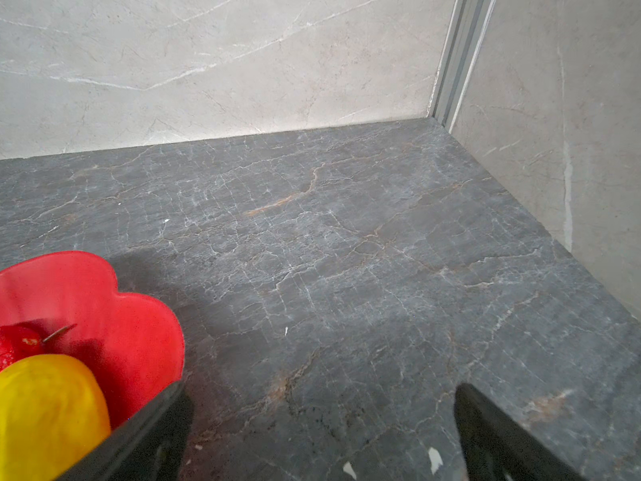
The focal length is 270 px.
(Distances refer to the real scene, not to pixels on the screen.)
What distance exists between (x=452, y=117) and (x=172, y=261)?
17.47 inches

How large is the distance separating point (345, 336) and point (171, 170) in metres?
0.291

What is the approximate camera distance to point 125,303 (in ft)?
0.542

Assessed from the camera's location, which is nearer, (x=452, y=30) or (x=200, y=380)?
(x=200, y=380)

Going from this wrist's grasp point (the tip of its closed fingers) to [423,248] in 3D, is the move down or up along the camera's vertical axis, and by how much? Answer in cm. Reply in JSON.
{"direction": "up", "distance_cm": 4.3}

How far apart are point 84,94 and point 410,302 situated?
18.60 inches

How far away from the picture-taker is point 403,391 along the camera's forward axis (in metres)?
0.173

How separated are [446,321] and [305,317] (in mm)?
107

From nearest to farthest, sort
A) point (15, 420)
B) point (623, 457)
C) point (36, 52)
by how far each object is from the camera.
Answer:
1. point (15, 420)
2. point (623, 457)
3. point (36, 52)

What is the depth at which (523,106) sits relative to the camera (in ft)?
1.044

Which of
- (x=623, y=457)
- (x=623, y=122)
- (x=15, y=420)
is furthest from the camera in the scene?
(x=623, y=122)

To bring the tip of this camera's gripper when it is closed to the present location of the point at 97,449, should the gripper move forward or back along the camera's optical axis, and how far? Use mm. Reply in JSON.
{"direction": "back", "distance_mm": 33}

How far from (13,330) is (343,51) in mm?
437

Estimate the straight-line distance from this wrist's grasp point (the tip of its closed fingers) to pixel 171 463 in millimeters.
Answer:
48

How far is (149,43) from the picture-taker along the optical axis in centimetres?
34.5

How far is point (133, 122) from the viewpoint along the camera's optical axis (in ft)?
1.292

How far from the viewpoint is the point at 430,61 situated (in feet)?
1.354

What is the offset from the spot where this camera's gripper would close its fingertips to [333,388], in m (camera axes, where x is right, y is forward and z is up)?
(0.007, 0.081, -0.040)

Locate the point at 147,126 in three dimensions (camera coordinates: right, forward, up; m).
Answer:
(-0.253, 0.400, 0.157)

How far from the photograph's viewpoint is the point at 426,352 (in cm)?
18.8

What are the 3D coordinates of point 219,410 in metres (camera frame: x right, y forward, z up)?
(-0.062, 0.169, -0.099)

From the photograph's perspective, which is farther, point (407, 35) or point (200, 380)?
point (407, 35)

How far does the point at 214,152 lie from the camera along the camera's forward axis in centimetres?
36.8

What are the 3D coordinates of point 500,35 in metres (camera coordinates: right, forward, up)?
(0.226, 0.329, 0.240)

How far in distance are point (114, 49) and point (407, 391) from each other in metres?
0.477

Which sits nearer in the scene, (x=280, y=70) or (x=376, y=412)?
(x=376, y=412)

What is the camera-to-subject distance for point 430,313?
20.7 centimetres
